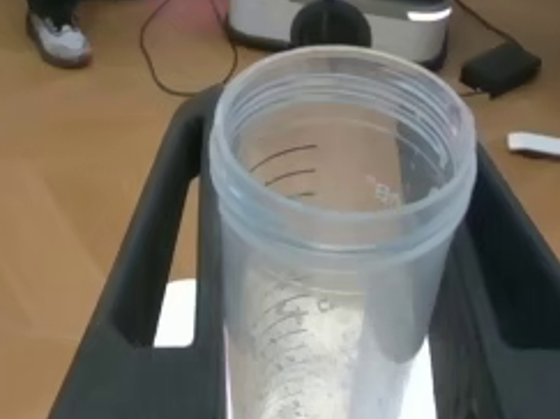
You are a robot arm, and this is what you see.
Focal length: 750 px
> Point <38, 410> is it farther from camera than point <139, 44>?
no
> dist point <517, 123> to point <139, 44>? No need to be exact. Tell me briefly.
I get 1.0 metres.
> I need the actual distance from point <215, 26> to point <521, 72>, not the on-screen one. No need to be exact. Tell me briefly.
They're about 0.8 metres apart.
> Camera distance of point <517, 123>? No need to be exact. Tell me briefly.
1.8 metres, roughly.
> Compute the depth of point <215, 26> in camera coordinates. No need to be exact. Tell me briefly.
2.0 metres.
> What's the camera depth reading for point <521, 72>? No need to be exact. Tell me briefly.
Its depth is about 1.9 metres.
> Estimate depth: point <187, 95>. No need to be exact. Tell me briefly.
The depth is 1.8 metres.
